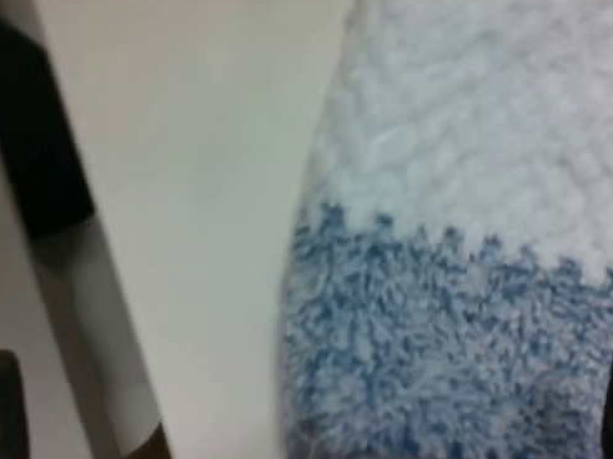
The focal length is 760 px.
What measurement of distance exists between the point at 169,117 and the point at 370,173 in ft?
0.15

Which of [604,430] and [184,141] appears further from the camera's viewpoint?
[184,141]

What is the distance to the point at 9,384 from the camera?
0.12m

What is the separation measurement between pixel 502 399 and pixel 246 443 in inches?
2.32

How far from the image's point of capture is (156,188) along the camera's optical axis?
6.49 inches

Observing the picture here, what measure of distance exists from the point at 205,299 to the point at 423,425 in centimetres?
5.5

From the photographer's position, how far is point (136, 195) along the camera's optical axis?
16.5cm

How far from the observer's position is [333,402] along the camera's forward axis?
143 millimetres

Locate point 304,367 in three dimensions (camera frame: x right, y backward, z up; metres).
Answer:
(0.000, -0.147, -0.026)

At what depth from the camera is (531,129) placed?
0.15 m

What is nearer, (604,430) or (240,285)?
(604,430)

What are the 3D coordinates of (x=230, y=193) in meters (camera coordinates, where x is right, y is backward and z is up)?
(-0.017, -0.165, 0.008)

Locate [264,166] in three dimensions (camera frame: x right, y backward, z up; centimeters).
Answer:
(-0.9, -16.4, 1.4)

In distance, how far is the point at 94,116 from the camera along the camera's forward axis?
0.16 meters

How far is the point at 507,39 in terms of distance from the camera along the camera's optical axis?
0.15 meters

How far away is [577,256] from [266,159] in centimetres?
6.6

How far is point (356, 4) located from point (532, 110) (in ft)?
0.14

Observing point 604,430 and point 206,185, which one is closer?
point 604,430

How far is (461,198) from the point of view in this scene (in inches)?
5.87

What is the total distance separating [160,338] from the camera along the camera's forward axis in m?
0.17

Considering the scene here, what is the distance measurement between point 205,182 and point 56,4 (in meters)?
0.05
